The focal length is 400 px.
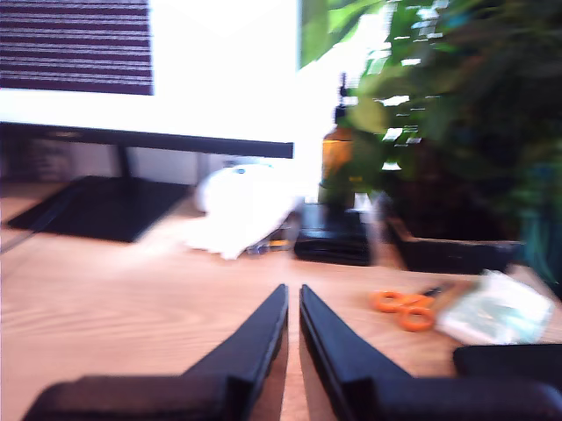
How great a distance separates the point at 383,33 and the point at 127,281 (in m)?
0.403

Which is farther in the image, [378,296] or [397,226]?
[397,226]

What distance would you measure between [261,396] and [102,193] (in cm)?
57.0

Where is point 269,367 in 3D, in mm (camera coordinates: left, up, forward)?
(4, -35, 88)

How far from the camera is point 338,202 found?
0.525 m

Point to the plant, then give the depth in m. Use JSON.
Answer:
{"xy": [457, 115], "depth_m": 0.358}

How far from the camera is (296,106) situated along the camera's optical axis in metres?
0.412

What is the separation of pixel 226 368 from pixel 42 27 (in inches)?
18.88

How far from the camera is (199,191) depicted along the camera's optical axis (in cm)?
55.0

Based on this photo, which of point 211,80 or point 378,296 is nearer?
point 378,296

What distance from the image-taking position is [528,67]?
339 millimetres

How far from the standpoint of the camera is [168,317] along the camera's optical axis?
0.354 meters

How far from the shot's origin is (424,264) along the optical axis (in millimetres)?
425

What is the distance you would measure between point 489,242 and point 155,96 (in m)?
0.380

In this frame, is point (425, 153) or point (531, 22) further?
point (425, 153)

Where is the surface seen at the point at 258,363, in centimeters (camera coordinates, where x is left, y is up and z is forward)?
(0.6, -3.2, 8.3)

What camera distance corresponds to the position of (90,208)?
1.768ft

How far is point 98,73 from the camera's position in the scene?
0.432 meters
